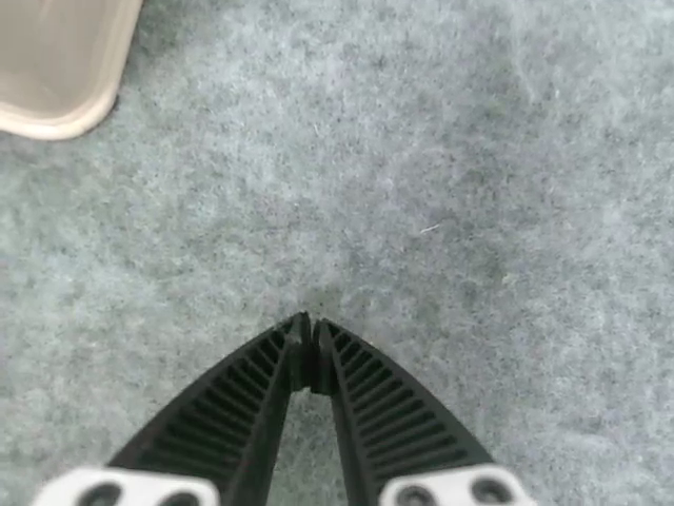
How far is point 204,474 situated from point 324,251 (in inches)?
3.26

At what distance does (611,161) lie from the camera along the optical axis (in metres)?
0.172

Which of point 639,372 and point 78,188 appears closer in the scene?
point 78,188

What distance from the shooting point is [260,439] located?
0.089 m

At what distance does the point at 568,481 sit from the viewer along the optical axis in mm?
156

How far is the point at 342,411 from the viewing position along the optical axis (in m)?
0.099

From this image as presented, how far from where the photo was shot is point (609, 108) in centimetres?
17.4

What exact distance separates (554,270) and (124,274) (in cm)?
13.8

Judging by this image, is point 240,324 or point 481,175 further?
point 481,175

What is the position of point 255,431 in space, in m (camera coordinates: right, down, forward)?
(-0.017, 0.032, 0.086)

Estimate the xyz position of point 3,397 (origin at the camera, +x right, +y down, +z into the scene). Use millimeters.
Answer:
(-95, 40, 130)

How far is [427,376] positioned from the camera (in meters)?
0.151

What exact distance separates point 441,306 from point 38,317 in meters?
0.119

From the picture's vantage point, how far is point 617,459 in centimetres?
16.0

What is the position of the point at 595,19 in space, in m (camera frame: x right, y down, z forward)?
(0.091, -0.086, 0.175)

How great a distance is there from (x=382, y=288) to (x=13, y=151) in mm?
116

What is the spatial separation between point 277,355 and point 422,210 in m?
0.073

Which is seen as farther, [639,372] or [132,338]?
[639,372]

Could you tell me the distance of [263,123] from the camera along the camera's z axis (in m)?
0.151

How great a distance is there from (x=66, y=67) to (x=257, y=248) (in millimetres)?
69

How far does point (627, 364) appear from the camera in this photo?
0.543ft
